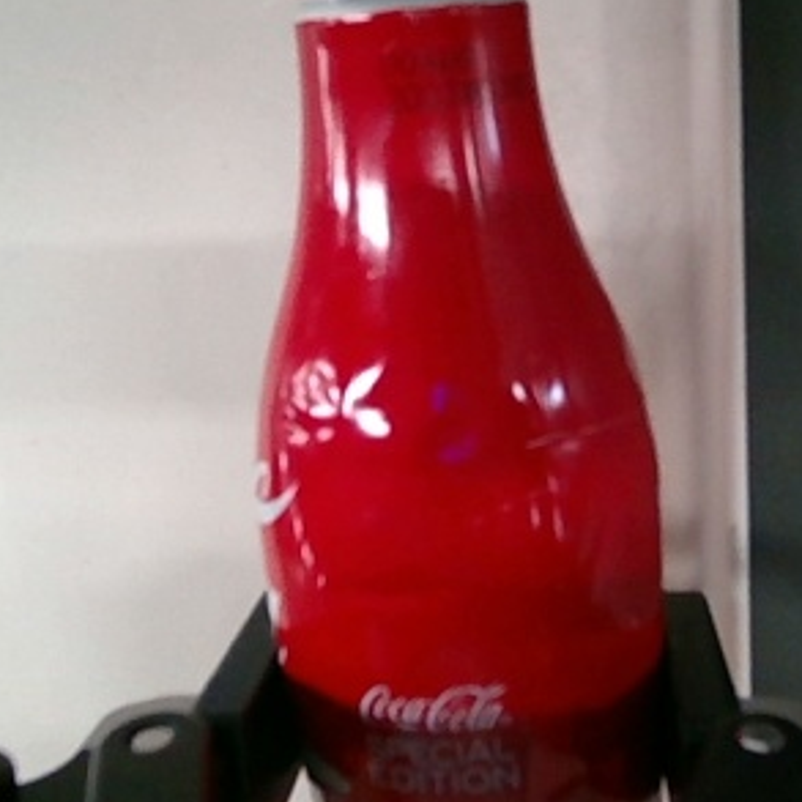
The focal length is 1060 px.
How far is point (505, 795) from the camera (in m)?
0.117
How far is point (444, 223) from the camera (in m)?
0.110
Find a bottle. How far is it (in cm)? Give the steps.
Position in the image: (455, 442)
Edges: (266, 375), (630, 361)
Apparent size = sqrt((630 - 266)^2 + (375 - 361)^2) = 364 px
True size ≈ 4.1 cm
Depth = focal length * true size / apparent size = 1060 * 4.1 / 364 = 11.9 cm
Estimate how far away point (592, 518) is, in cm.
11.5
